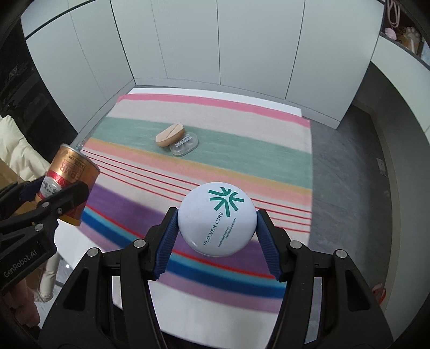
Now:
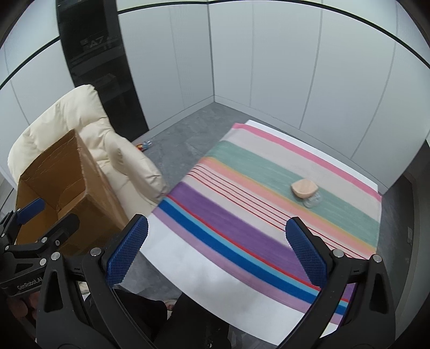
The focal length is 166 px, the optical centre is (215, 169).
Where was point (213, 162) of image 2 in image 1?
[88, 141]
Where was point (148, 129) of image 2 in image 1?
[77, 133]
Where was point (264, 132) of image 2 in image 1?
[143, 94]
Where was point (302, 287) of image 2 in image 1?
[179, 261]
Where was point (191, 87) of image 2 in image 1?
[108, 78]
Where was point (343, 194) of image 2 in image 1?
[237, 128]
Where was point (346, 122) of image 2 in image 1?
[267, 62]
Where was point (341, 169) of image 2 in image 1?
[237, 101]
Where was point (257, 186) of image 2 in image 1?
[122, 150]
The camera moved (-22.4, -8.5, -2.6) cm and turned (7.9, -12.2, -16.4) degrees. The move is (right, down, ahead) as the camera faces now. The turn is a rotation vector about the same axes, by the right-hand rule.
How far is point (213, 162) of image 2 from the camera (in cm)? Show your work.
Same point in image 1: (88, 141)
Lens distortion: too large to triangulate
Depth by eye ≈ 45.6 cm
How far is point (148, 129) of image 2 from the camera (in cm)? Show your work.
Same point in image 1: (77, 133)
Lens distortion: too large to triangulate
Depth by eye ≈ 122.1 cm
